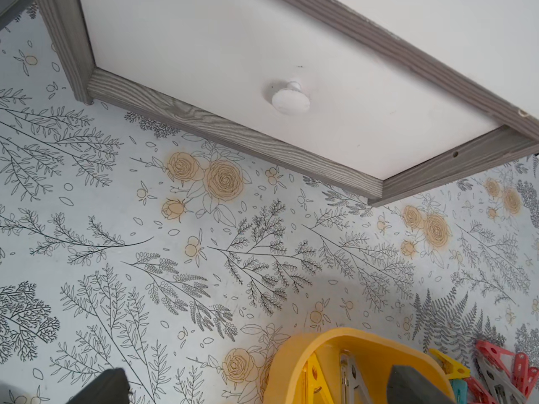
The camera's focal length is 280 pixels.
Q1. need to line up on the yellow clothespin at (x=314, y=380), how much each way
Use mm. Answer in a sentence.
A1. For the TCP to aim directly at the yellow clothespin at (x=314, y=380), the required in-plane correction is 54 millimetres right and 150 millimetres down.

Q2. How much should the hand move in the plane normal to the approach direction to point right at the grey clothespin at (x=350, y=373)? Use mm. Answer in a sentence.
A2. To center the grey clothespin at (x=350, y=373) on the tool axis, the gripper moves 93 millimetres right and 160 millimetres down.

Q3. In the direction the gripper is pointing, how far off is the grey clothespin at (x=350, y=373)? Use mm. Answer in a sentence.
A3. In the gripper's forward direction, the gap from the tips to the grey clothespin at (x=350, y=373) measures 119 millimetres.

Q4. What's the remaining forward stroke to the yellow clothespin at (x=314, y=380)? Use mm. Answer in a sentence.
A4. In the gripper's forward direction, the gap from the tips to the yellow clothespin at (x=314, y=380) measures 105 millimetres.

